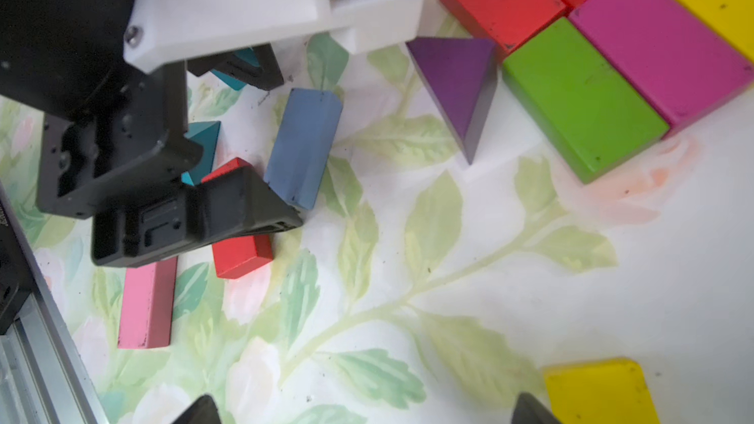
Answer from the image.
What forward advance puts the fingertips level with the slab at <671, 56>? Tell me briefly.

About 74 millimetres along the axis.

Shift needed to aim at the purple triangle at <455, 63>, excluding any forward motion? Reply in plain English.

37 millimetres to the right and 77 millimetres up to line up with the purple triangle at <455, 63>.

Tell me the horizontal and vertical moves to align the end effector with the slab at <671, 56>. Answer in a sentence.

Adjust 111 millimetres to the right and 81 millimetres up.

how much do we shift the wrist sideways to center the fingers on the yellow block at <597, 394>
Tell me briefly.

From here, 79 millimetres to the right.

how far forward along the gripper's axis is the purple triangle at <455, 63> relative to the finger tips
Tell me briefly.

Approx. 90 millimetres.

